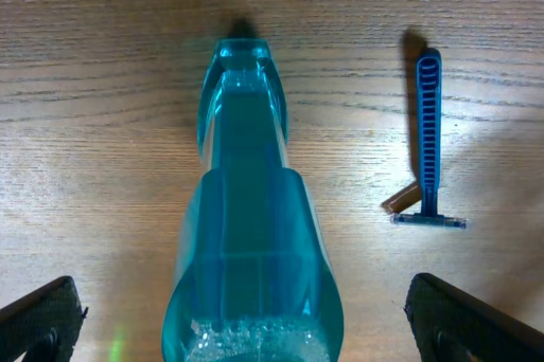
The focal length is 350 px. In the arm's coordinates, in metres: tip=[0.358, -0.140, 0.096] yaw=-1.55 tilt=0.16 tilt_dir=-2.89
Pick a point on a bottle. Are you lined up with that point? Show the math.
Bottle: pixel (255, 307)
Spot straight below the gripper: (240, 119)
Offset right in the picture ≈ 0.001 m
Offset up in the picture ≈ 0.033 m, after correcting for the viewing angle (in raw pixels, the point is below the landing spot)
Picture right, in the arm's axes = (cos(yaw), sin(yaw)) = (cos(-1.55), sin(-1.55)) = (0.021, -1.000)
Picture up, in the arm's axes = (-sin(yaw), cos(yaw)) = (1.000, 0.021)
Move = offset right × picture right + offset up × picture up = 0.001 × (0.021, -1.000) + 0.033 × (1.000, 0.021) = (0.033, 0.000) m
New position = tip + move = (0.358, -0.140) + (0.033, 0.000) = (0.391, -0.140) m
Distance to move = √(0.033² + 0.000²) = 0.033 m
Lined up (within 0.02 m)? 0.033 ≥ 0.02, so no
